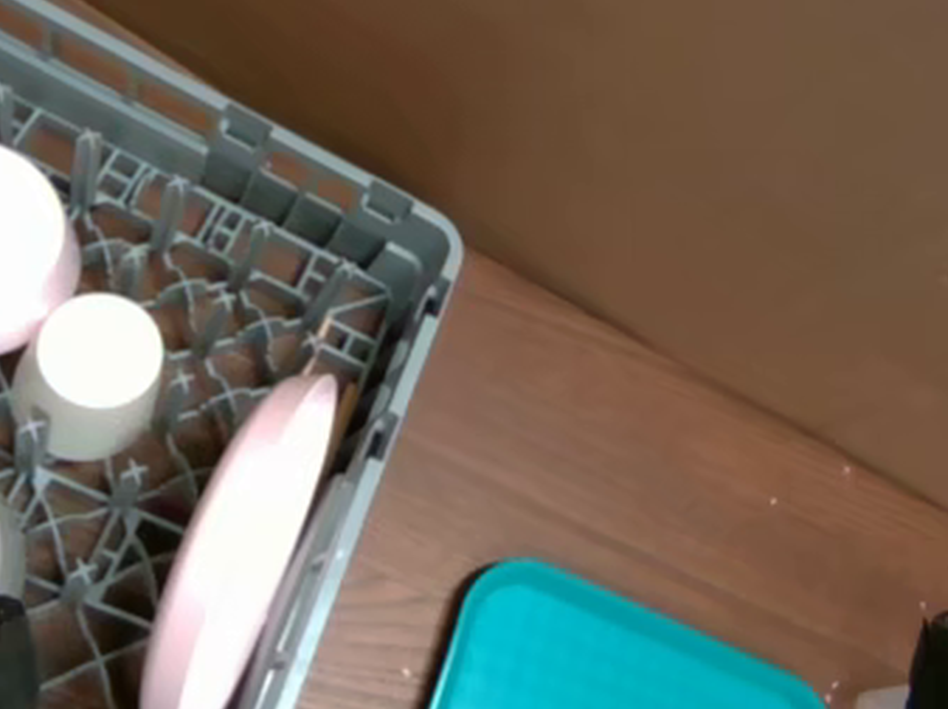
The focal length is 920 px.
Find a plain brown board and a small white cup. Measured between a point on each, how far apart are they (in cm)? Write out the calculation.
Plain brown board: at (884, 91), depth ≈ 44.5 cm
Small white cup: at (91, 364), depth ≈ 43.1 cm
Gap across the image ≈ 40.4 cm
Depth gap = 44.5 − 43.1 = 1.4 cm
Straight-line distance = √(gap across the image² + depth gap²) = √(40.4² + 1.4²) = 40.4 cm
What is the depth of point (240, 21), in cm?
55.2
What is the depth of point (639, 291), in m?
0.659
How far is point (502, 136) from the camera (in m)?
0.565
